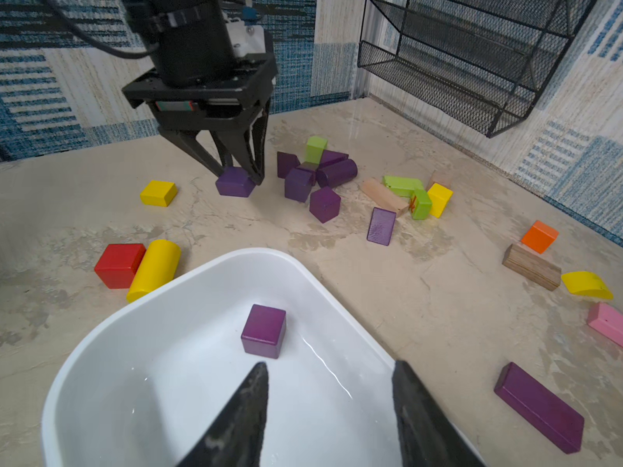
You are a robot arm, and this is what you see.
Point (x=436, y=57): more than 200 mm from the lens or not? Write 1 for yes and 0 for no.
1
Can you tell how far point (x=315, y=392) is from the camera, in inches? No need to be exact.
8 in
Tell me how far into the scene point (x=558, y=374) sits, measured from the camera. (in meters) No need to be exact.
0.23 m
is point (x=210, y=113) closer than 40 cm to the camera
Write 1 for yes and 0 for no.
1
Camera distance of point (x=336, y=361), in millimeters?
220 mm
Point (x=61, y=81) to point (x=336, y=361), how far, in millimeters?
553 mm
